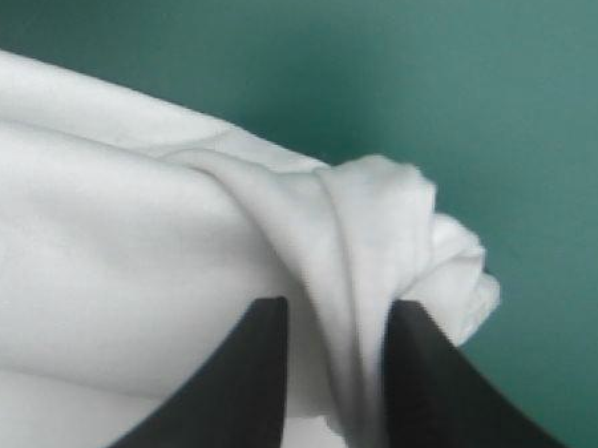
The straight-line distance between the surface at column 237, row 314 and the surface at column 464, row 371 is 60 millimetres.
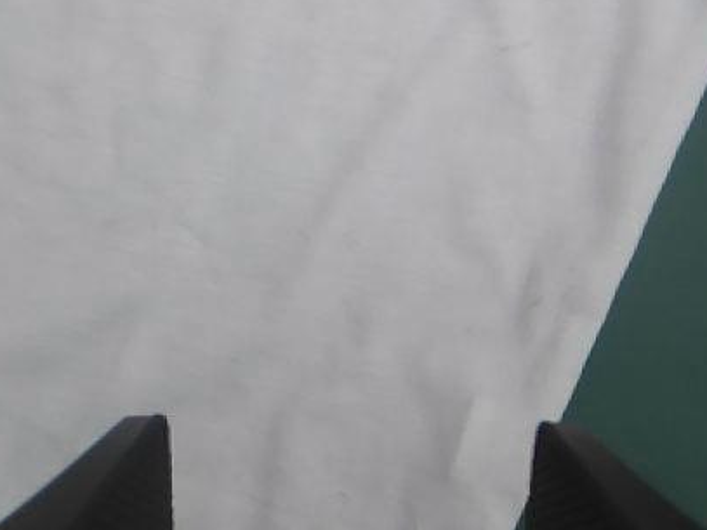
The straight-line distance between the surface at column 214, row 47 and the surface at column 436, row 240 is 83 millimetres.
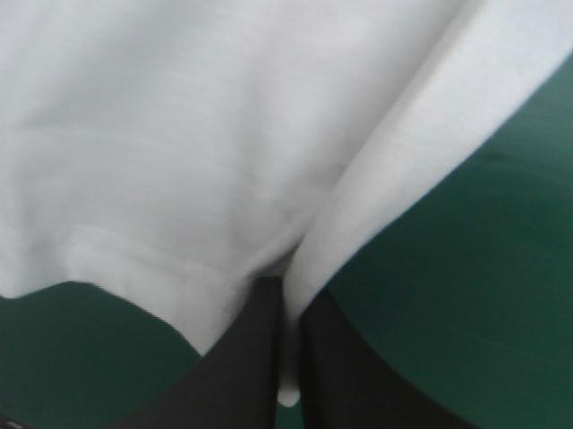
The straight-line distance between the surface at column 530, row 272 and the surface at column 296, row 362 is 60 millimetres.
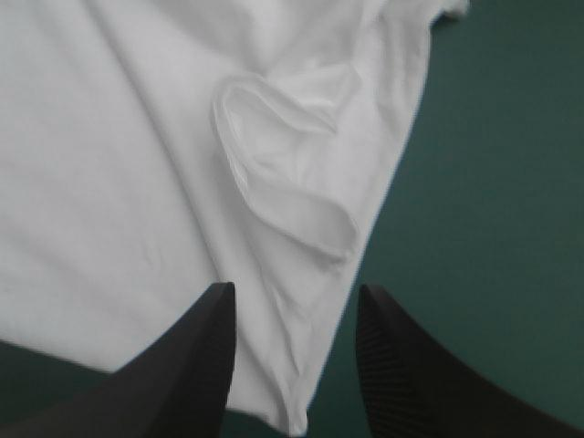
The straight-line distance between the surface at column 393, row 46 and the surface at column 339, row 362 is 192 millimetres.
